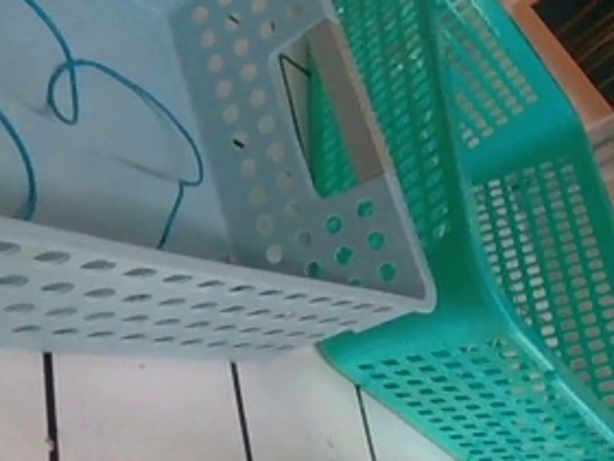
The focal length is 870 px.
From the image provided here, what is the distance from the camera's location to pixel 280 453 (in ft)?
1.18

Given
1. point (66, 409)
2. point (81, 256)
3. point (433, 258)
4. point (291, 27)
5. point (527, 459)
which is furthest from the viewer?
point (527, 459)

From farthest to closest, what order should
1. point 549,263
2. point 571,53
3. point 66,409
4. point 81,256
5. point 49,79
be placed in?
point 571,53 → point 549,263 → point 49,79 → point 66,409 → point 81,256

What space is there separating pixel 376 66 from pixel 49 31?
0.660 feet

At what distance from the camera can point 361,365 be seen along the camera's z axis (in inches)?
16.33

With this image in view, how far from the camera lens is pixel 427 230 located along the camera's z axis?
383 millimetres

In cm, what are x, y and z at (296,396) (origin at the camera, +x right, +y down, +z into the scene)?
(-0.5, 7.5, 39.0)

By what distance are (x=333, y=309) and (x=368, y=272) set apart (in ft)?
0.17

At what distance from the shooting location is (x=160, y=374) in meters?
0.32

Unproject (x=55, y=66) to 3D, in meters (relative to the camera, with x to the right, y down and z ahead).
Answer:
(-0.102, -0.066, 0.349)

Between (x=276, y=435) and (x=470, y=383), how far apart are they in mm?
101

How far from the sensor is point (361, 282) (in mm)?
361

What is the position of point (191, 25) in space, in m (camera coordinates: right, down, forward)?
(-0.058, -0.102, 0.432)

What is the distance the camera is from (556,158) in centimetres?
68.7

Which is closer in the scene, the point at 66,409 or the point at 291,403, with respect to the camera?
the point at 66,409

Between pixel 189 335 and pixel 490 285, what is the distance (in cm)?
12.0

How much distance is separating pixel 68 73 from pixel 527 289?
382 mm

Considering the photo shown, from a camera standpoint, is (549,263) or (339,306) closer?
(339,306)

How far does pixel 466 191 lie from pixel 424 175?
0.04m

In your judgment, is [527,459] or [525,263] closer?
[527,459]

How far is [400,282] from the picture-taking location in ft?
1.15

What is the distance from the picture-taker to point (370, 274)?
35.9 centimetres

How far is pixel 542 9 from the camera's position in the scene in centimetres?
72.1
